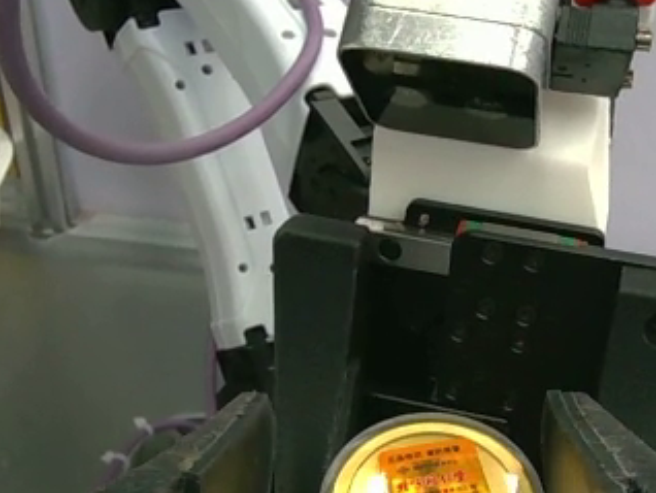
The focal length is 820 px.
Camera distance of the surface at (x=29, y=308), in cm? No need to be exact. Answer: The camera is 71 cm from the surface at (x=29, y=308).
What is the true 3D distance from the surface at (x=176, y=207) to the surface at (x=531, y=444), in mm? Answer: Approximately 643 mm.
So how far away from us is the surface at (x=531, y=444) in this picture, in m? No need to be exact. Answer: That's 0.20 m.
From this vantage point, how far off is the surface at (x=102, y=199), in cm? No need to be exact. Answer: Depth: 81 cm.
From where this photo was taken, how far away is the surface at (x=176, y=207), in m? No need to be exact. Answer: 0.81 m from the camera.
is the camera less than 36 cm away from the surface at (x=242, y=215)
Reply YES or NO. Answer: NO
